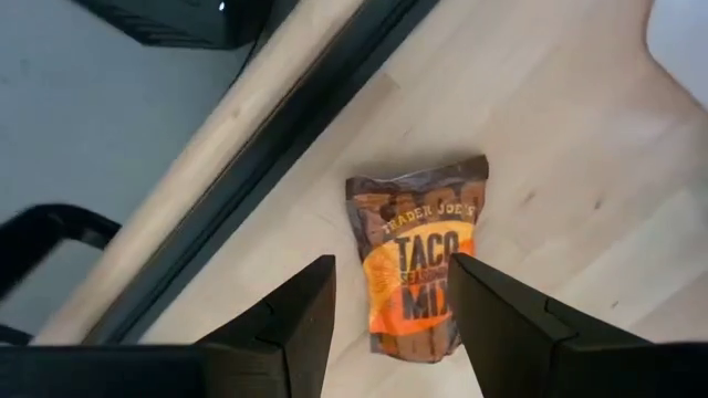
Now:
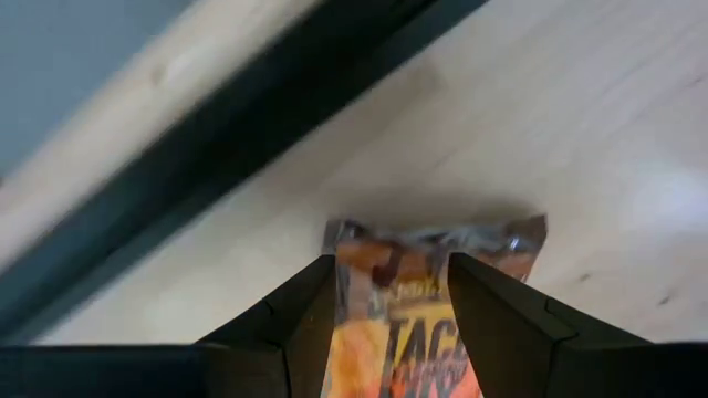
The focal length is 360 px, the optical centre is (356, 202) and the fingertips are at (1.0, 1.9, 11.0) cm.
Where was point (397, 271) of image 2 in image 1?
[396, 208]
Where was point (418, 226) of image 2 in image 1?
[404, 173]
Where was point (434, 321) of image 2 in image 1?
[426, 235]
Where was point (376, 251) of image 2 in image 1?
[379, 198]
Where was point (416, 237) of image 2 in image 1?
[404, 181]
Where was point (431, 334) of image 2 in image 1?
[427, 244]
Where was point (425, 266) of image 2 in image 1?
[413, 201]
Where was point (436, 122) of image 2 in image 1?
[399, 107]
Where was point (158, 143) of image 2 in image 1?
[241, 152]
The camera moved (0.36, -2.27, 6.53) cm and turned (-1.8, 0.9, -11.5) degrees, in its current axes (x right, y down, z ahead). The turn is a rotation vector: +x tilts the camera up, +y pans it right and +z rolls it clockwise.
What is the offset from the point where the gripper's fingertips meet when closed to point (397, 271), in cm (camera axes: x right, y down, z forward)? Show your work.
Match in image 1: (396, 208)
Lens distortion: small
With the camera's turn undone = (396, 208) rotated by (1.8, -0.9, 11.5) degrees = (389, 204)
Parallax in y = 204 - 271 = -67 px
Pixels from centre = 204 - 202 = 2 px
Depth = (focal length · move down - pixels from centre · move ahead) / parallax = (360 · (-2.27) - 2 · 6.53) / (-67) = (-817.2 - 13.06) / (-67) = -830.26 / (-67) = 12.4 cm
Right of the camera = (x - centre x) · depth / focal length = (397 - 356) · 12.4 / 360 = 1.4 cm
Down from the camera = (y - centre y) · depth / focal length = (271 - 202) · 12.4 / 360 = 2.4 cm
Offset = (right, down, depth) - fingertips = (1.4, 2.4, 12.4) - (1.0, 1.9, 11.0) = (0.4, 0.5, 1.4) cm
If I closed now, would that point be between the fingertips? maybe
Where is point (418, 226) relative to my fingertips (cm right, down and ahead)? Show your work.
Match in image 1: (404, 173)
Lens distortion: small
With the camera's turn undone = (404, 173) rotated by (1.8, -0.9, 11.5) degrees = (404, 171)
Parallax in y = 171 - 226 = -55 px
Pixels from centre = 171 - 202 = -31 px
Depth = (focal length · move down - pixels from centre · move ahead) / parallax = (360 · (-2.27) - (-31) · 6.53) / (-55) = (-817.2 - (-202.43)) / (-55) = -614.77 / (-55) = 11.2 cm
Right of the camera = (x - centre x) · depth / focal length = (418 - 356) · 11.2 / 360 = 1.9 cm
Down from the camera = (y - centre y) · depth / focal length = (226 - 202) · 11.2 / 360 = 0.7 cm
Offset = (right, down, depth) - fingertips = (1.9, 0.7, 11.2) - (1.0, 1.9, 11.0) = (0.9, -1.2, 0.2) cm
If I closed now, would that point be between the fingertips? maybe
